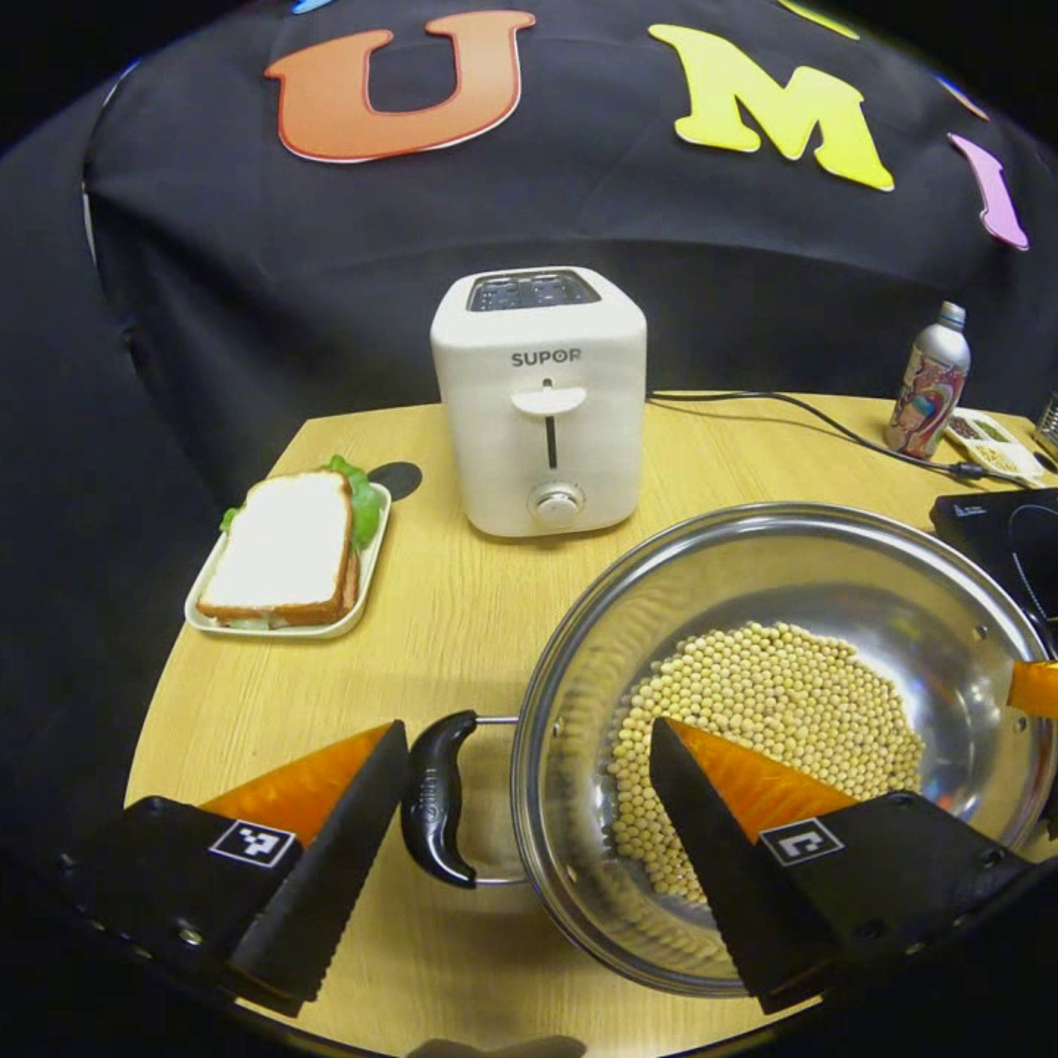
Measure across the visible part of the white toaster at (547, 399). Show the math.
True span: about 10.7 cm
Endpoints: (443, 410), (644, 390)
Apparent span = sqrt((644 - 443)^2 + (410 - 390)^2) = 202 px
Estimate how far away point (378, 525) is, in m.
0.299
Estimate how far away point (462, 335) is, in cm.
20.9
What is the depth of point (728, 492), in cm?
33.7
